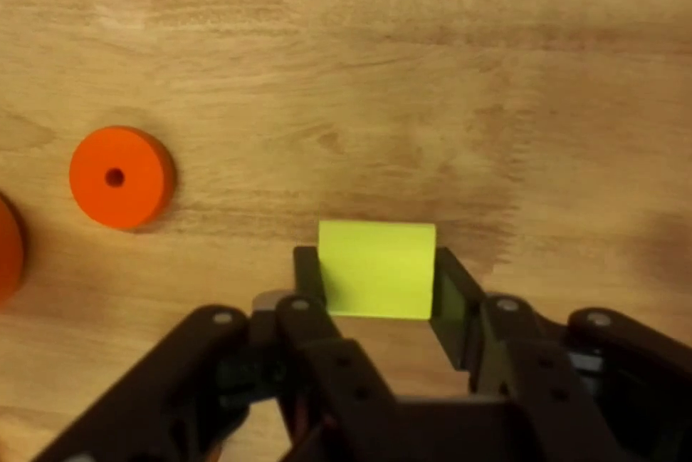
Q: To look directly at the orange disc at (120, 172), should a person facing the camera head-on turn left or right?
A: right
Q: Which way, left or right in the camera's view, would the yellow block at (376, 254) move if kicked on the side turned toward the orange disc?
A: right
